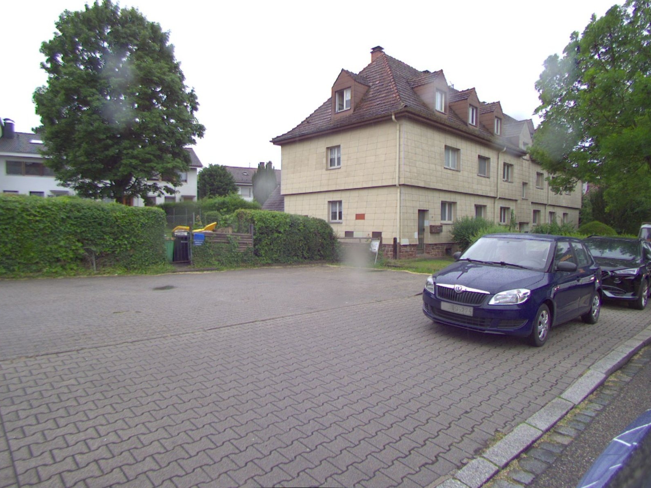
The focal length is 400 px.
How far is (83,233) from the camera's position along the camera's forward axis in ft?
36.2

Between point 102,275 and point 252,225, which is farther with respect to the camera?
point 252,225

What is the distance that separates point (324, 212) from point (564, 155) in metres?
10.6

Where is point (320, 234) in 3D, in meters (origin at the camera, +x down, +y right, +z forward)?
(-0.42, -0.26, 17.83)

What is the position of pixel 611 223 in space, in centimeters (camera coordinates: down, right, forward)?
(-143, 2051, 3028)

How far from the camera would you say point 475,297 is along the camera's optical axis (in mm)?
5424

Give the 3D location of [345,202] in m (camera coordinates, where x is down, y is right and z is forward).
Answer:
(-1.97, 0.95, 19.91)

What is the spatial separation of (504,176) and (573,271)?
20.6m

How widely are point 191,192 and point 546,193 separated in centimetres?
3317

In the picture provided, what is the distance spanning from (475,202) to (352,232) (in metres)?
7.69

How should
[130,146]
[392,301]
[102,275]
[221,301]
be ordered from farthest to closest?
[130,146]
[102,275]
[392,301]
[221,301]

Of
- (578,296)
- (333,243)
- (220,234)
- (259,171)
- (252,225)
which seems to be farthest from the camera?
(259,171)

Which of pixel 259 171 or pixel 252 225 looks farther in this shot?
pixel 259 171

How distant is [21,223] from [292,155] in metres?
14.3

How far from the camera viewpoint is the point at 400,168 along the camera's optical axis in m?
17.5

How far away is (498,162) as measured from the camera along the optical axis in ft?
79.8

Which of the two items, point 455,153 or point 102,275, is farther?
point 455,153

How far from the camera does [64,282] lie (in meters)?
9.56

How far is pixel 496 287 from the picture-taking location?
17.5 ft

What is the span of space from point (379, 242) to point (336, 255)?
235 centimetres

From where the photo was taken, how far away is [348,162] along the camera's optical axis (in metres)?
19.5

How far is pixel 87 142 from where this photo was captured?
25193mm

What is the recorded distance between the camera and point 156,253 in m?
12.5
